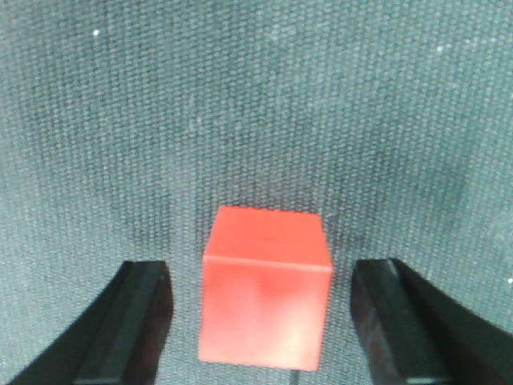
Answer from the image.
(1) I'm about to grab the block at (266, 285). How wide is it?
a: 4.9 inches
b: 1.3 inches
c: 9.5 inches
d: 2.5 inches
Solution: b
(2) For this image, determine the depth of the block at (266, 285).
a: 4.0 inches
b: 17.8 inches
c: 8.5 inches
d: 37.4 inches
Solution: a
